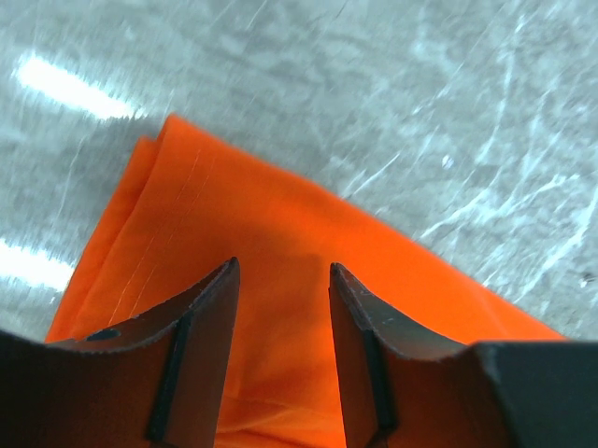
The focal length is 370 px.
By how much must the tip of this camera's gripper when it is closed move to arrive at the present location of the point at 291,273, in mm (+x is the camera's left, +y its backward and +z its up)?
(-3, -18, -4)

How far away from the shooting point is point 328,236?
6.78 inches

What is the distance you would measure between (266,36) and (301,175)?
0.06 meters

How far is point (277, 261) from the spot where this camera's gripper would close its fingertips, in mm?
14

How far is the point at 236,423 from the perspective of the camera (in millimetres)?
167

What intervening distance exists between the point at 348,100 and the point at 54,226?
12.9 centimetres

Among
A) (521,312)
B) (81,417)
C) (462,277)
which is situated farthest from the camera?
(521,312)

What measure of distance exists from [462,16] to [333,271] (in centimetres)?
14.7

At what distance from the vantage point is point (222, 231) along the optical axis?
0.15 m

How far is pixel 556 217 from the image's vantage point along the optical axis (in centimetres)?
24.8

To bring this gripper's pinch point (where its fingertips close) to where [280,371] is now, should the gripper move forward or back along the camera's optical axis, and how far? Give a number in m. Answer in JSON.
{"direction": "forward", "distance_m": 0.025}

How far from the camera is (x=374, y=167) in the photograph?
0.18m

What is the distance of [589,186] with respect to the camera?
256 millimetres

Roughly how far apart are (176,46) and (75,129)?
4.7 centimetres

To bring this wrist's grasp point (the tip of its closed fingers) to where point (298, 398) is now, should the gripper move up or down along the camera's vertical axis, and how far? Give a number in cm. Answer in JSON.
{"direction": "down", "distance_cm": 6.7}

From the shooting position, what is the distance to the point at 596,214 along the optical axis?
267 mm

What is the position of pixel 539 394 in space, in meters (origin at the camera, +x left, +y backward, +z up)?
(-0.020, -0.030, -0.014)

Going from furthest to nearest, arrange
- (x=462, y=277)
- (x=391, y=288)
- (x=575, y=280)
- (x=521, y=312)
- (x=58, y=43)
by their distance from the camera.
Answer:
1. (x=575, y=280)
2. (x=521, y=312)
3. (x=462, y=277)
4. (x=391, y=288)
5. (x=58, y=43)

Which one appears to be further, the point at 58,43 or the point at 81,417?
the point at 58,43

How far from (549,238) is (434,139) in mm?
129

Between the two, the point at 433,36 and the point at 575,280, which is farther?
the point at 575,280

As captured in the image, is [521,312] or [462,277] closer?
[462,277]

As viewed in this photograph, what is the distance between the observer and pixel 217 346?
11.2cm

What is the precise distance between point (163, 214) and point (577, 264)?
0.29 m

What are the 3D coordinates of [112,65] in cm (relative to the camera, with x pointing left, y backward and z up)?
(6.4, -12.6, 5.6)

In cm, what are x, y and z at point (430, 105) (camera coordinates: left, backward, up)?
(-6.8, -18.6, 6.2)

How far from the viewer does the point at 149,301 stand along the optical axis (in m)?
0.14
